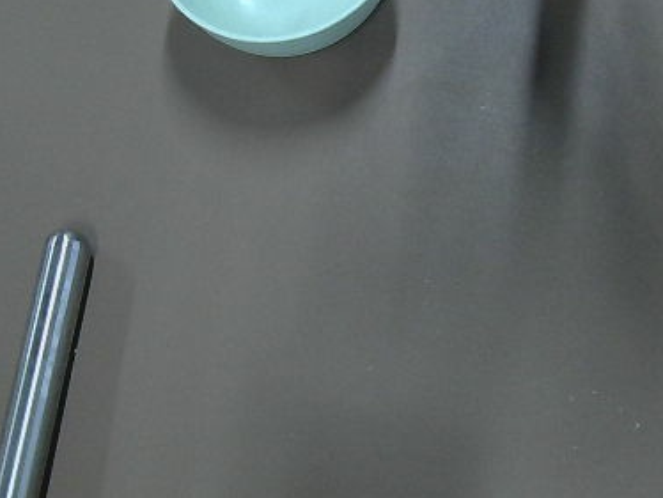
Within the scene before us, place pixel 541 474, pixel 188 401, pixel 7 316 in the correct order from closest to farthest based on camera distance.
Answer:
pixel 541 474 < pixel 188 401 < pixel 7 316

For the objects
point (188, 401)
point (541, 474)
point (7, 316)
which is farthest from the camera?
point (7, 316)

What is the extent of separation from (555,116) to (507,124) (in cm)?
2.6

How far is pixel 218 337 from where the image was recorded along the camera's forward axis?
438 millimetres

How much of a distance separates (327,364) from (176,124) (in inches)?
6.45

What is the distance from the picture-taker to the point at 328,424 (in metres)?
0.417

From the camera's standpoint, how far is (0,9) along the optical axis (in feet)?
1.681

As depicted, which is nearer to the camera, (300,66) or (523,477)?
(523,477)

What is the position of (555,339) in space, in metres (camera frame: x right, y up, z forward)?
(0.113, -0.046, 0.409)

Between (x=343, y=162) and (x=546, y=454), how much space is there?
0.615 ft

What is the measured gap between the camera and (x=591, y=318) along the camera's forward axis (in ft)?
1.342

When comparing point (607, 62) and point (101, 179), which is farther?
point (101, 179)

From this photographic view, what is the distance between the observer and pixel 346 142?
0.455 m

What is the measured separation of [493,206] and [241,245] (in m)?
0.137

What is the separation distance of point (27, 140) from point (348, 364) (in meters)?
0.231

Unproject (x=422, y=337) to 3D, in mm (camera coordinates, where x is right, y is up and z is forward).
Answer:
(47, -46, 420)

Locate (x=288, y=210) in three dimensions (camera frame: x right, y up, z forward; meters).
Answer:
(-0.024, 0.021, 0.450)

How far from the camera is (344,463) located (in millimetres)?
411

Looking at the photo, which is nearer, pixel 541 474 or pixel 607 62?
pixel 541 474

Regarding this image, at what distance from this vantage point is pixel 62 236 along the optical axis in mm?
447

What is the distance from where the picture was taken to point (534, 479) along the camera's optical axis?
39.4 cm

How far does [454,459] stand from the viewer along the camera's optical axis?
0.403m

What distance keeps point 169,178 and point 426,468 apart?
21.3cm
